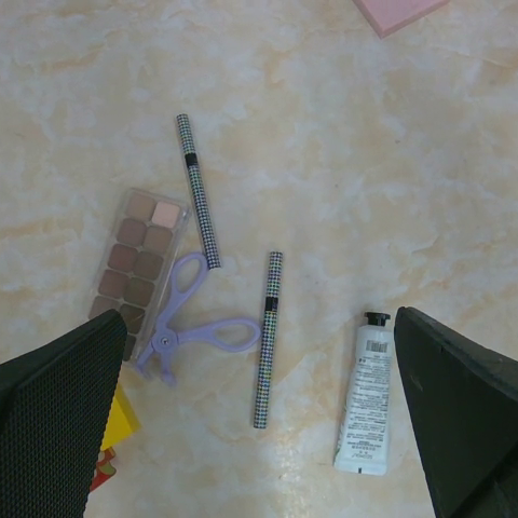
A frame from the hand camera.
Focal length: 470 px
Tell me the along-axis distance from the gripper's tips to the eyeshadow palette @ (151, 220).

Around 17.5 centimetres

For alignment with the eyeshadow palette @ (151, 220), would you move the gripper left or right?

Left

